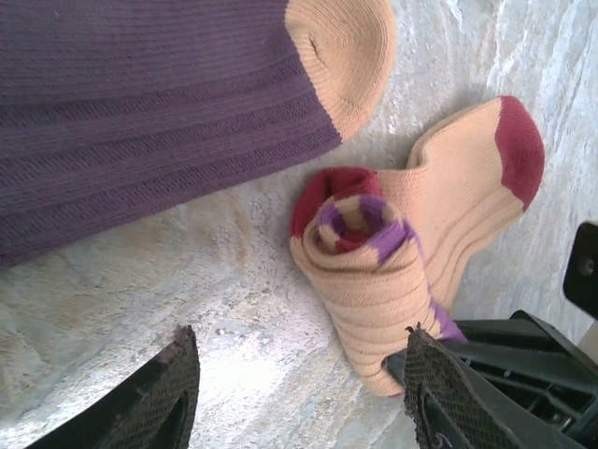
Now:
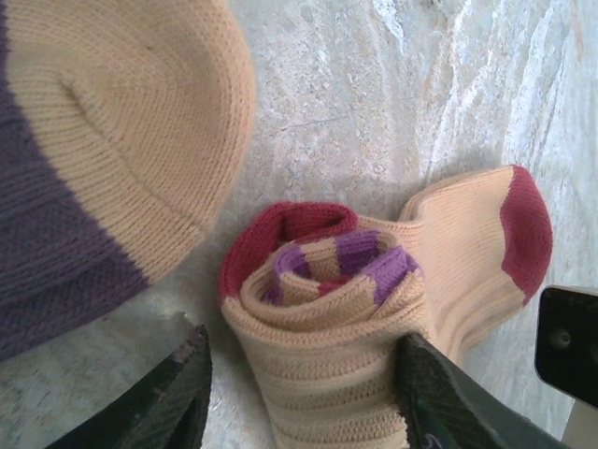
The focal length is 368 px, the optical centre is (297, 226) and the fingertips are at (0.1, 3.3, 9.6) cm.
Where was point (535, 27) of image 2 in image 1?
[565, 11]
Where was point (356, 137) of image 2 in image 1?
[430, 87]
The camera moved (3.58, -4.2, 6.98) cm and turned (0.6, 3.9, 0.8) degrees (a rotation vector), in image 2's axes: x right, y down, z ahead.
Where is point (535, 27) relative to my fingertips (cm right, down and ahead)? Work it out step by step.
Match in image 1: (565, 11)
Lens distortion: small
Without the rotation = (565, 11) rotated by (-0.6, -3.9, -0.8) degrees = (524, 22)
Disparity in x = 524 - 535 = -11 px
Pixels from centre = 524 - 297 = 227 px
Depth = (focal length · move right - pixels from centre · move ahead) / disparity = (368 · 3.58 - 227 · 6.98) / (-11) = (1317.44 - 1584.46) / (-11) = -267.02 / (-11) = 24.3 cm
Right of the camera ≈ 16.0 cm
Down from the camera ≈ -13.3 cm
Offset = (right, down, depth) - fingertips = (16.0, -13.3, 24.3) - (0.1, 3.3, 9.6) = (15.9, -16.6, 14.7) cm
Between the fingers? no
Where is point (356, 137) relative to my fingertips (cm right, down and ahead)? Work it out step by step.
Match in image 1: (430, 87)
Lens distortion: small
Without the rotation = (430, 87) rotated by (-0.6, -3.9, -0.8) degrees = (400, 93)
Disparity in x = 400 - 356 = 44 px
Pixels from centre = 400 - 297 = 103 px
Depth = (focal length · move right - pixels from centre · move ahead) / disparity = (368 · 3.58 - 103 · 6.98) / 44 = (1317.44 - 718.94) / 44 = 598.5 / 44 = 13.6 cm
Right of the camera = (x - centre x) · depth / focal length = (356 - 297) · 13.6 / 368 = 2.2 cm
Down from the camera = (y - centre y) · depth / focal length = (137 - 226) · 13.6 / 368 = -3.3 cm
Offset = (right, down, depth) - fingertips = (2.2, -3.3, 13.6) - (0.1, 3.3, 9.6) = (2.1, -6.6, 4.0) cm
Between the fingers? no
